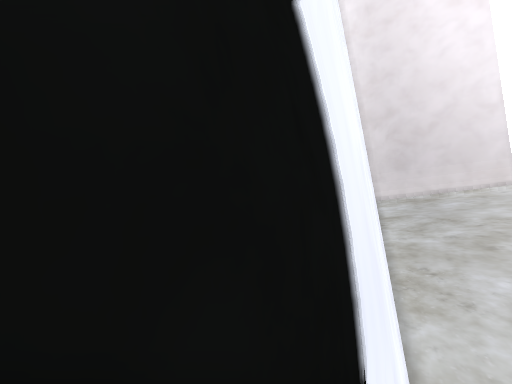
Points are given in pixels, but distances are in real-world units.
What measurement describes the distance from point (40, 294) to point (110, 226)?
0.03 m

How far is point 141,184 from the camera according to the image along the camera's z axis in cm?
10.4

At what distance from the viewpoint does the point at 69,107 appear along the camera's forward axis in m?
0.08

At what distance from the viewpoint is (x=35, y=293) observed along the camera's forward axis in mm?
67

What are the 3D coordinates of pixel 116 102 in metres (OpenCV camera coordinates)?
(-0.070, -0.045, 0.100)

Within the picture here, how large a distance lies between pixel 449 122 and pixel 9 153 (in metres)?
2.93

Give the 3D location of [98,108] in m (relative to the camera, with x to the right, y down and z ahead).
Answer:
(-0.073, -0.039, 0.093)

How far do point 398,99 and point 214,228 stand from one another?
2812mm

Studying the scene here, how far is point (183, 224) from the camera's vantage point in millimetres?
123

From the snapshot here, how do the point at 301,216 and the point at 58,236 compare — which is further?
the point at 301,216

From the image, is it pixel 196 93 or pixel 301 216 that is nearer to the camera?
pixel 196 93

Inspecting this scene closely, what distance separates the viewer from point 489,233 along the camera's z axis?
1119 mm

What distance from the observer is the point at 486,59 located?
1854 millimetres

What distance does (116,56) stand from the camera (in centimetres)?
10.4

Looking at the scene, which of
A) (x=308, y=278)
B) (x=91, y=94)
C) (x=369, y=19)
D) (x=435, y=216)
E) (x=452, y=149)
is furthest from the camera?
(x=369, y=19)

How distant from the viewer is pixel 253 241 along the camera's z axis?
0.608ft

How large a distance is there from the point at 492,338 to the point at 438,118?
2.28 meters

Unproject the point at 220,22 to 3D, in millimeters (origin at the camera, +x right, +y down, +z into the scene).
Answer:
(-35, -168, 198)

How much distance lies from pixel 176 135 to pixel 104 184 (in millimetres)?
54

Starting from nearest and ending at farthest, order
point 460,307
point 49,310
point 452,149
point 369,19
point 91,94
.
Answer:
point 49,310 < point 91,94 < point 460,307 < point 452,149 < point 369,19

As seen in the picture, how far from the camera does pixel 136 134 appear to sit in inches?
4.19

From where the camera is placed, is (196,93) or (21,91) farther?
(196,93)

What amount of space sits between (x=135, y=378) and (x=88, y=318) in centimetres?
3.6
